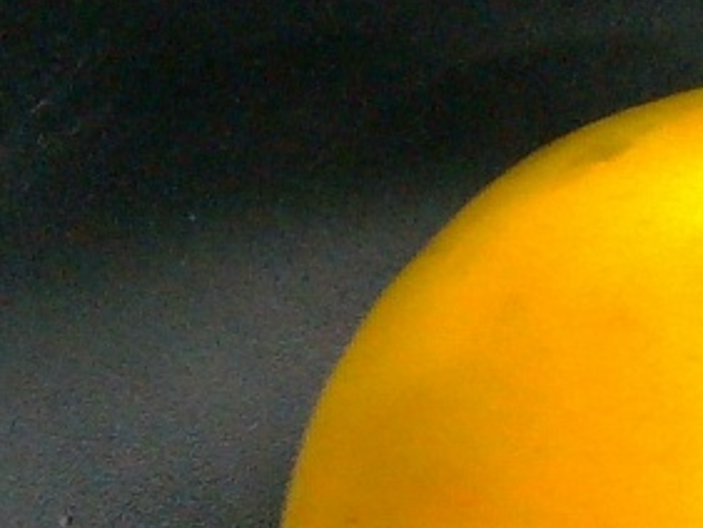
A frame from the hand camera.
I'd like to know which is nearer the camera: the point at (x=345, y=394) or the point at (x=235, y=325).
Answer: the point at (x=345, y=394)
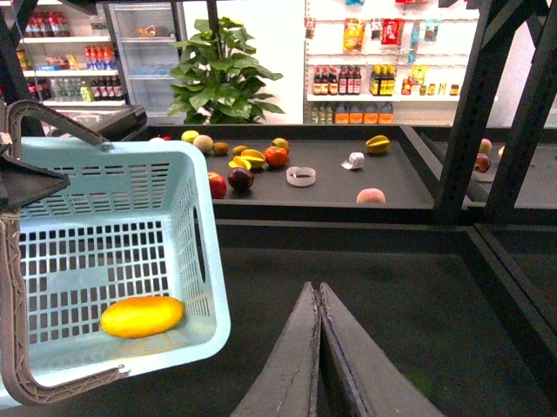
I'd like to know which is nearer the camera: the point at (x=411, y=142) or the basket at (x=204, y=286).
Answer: the basket at (x=204, y=286)
